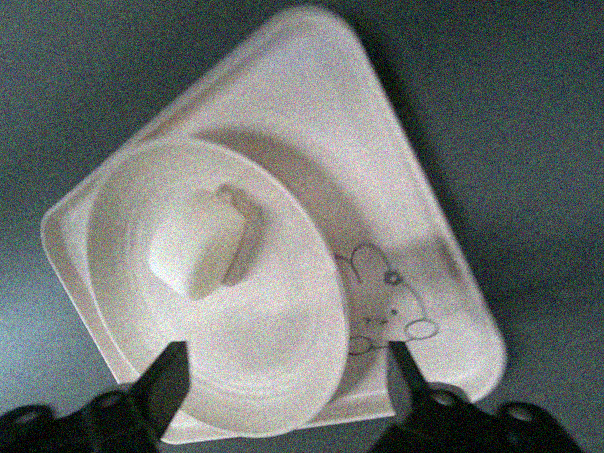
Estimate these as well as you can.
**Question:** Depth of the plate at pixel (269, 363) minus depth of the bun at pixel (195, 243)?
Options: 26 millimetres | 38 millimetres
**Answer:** 38 millimetres

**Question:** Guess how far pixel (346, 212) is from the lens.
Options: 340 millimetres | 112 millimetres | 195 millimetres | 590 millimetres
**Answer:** 195 millimetres

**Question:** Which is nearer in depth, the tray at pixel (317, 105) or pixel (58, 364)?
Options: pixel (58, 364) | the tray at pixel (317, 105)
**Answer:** the tray at pixel (317, 105)

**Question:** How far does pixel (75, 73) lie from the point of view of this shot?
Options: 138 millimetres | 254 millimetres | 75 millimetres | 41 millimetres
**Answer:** 254 millimetres

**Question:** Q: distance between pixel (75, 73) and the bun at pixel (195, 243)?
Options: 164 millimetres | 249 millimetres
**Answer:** 164 millimetres

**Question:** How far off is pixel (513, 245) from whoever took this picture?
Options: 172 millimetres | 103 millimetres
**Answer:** 172 millimetres

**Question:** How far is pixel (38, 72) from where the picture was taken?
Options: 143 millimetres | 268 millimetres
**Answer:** 268 millimetres

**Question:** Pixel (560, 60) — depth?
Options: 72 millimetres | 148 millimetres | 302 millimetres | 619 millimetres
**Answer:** 148 millimetres

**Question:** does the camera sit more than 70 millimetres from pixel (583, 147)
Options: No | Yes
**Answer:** Yes

